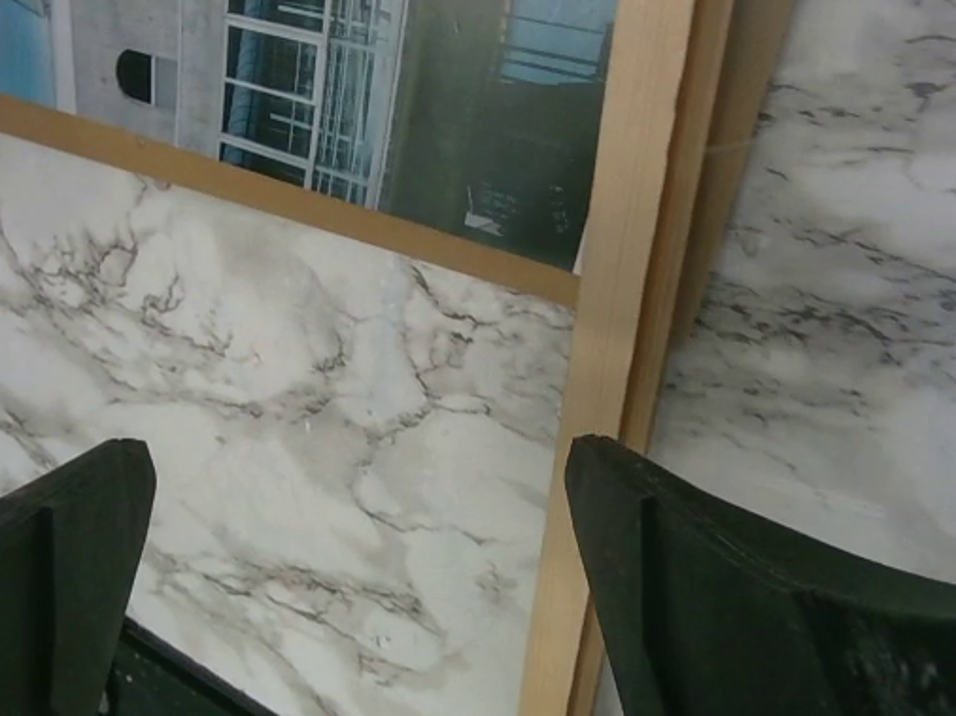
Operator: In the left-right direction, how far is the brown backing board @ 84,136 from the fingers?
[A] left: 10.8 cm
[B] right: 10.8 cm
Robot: A
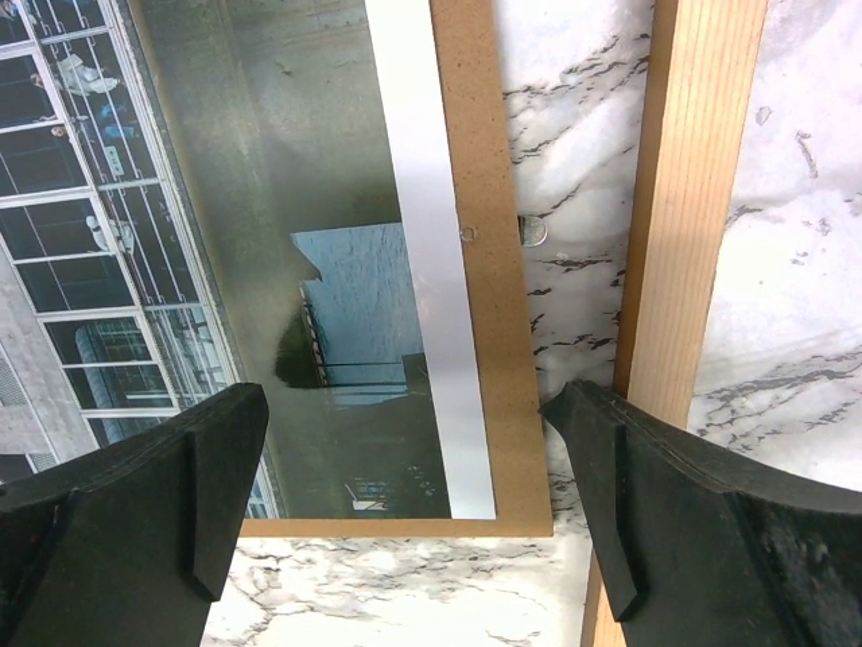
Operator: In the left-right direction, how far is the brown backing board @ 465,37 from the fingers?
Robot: right: 1.3 cm
